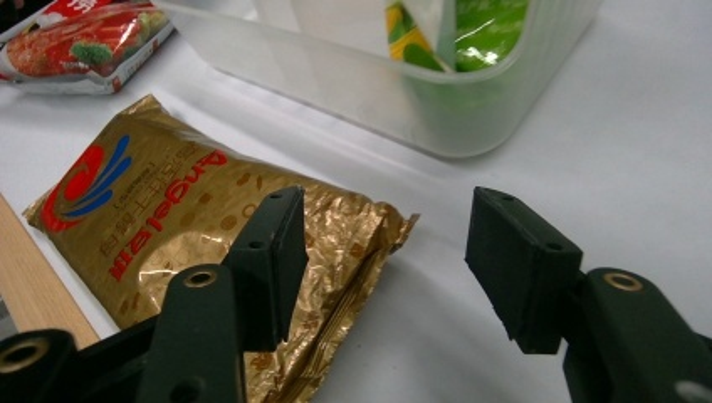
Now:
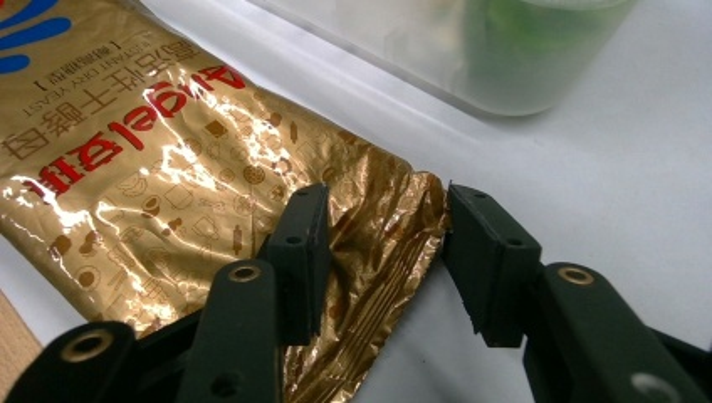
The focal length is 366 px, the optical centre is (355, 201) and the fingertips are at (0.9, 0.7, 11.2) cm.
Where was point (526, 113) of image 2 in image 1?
[479, 152]
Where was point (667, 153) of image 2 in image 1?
[612, 171]
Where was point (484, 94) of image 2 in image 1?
[441, 142]
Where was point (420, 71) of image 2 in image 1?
[390, 129]
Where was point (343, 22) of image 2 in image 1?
[328, 99]
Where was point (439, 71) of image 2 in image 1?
[402, 128]
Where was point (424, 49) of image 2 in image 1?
[389, 112]
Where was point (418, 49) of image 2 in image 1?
[385, 112]
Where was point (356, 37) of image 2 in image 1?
[340, 109]
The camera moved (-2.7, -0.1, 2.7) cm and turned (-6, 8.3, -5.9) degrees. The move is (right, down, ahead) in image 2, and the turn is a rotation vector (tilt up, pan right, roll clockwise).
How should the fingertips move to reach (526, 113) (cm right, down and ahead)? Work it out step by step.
In image 1: (479, 152)
Lens distortion: small
Corrected for the turn = (479, 152) rotated by (6, -8.3, 5.9) degrees = (430, 125)
Shift in x = 430 - 526 = -96 px
Pixels from centre = 430 - 355 = 75 px
Depth = (focal length * move right - pixels from centre * move ahead) / shift = (366 * (-2.7) - 75 * 2.7) / (-96) = (-988.2 - 202.5) / (-96) = -1190.7 / (-96) = 12.4 cm
Right of the camera = (x - centre x) * depth / focal length = (526 - 355) * 12.4 / 366 = 5.8 cm
Down from the camera = (y - centre y) * depth / focal length = (113 - 201) * 12.4 / 366 = -3.0 cm
From the fingertips = (right, down, depth) - fingertips = (5.8, -3.0, 12.4) - (0.9, 0.7, 11.2) = (4.9, -3.7, 1.2) cm
Between the fingers? no
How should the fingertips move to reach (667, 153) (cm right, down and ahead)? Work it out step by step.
In image 1: (612, 171)
Lens distortion: small
Corrected for the turn = (612, 171) rotated by (6, -8.3, 5.9) degrees = (545, 158)
Shift in x = 545 - 667 = -122 px
Pixels from centre = 545 - 355 = 190 px
Depth = (focal length * move right - pixels from centre * move ahead) / shift = (366 * (-2.7) - 190 * 2.7) / (-122) = (-988.2 - 513) / (-122) = -1501.2 / (-122) = 12.3 cm
Right of the camera = (x - centre x) * depth / focal length = (667 - 355) * 12.3 / 366 = 10.5 cm
Down from the camera = (y - centre y) * depth / focal length = (153 - 201) * 12.3 / 366 = -1.6 cm
From the fingertips = (right, down, depth) - fingertips = (10.5, -1.6, 12.3) - (0.9, 0.7, 11.2) = (9.6, -2.3, 1.1) cm
Between the fingers? no
